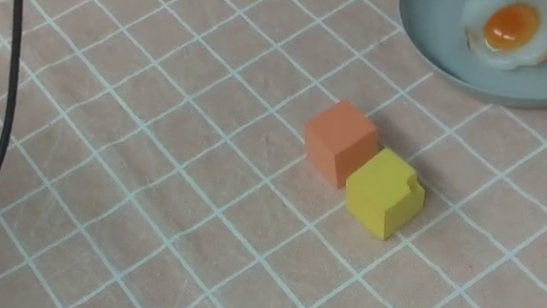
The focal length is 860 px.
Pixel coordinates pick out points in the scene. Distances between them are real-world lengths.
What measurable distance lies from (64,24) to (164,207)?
0.211 m

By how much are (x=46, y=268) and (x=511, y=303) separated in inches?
11.70

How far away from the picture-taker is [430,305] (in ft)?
1.706

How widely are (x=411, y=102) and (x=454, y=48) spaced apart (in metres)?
0.059

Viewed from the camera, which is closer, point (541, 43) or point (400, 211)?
point (400, 211)

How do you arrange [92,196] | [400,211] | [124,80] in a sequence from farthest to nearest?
1. [124,80]
2. [92,196]
3. [400,211]

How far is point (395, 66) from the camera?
0.646m

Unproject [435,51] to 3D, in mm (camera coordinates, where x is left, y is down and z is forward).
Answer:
(-117, -74, 646)

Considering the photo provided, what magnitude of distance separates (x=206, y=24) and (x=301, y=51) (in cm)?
8.3

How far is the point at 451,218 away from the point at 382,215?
53mm

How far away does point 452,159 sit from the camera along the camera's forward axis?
0.587m

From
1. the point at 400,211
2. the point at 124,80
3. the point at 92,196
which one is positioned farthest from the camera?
the point at 124,80

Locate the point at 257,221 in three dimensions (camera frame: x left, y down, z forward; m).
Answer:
(0.010, 0.045, 0.571)

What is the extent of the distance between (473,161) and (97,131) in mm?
268

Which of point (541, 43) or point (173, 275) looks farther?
point (541, 43)

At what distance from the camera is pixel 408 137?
0.603 meters

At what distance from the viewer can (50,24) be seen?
71.4 cm

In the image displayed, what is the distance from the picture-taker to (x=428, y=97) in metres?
0.623

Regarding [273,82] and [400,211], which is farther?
[273,82]

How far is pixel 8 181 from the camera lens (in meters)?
0.615

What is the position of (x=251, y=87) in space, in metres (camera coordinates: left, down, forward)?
(0.017, -0.049, 0.647)

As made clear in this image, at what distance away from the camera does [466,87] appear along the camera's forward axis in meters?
0.606

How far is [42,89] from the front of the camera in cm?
66.8
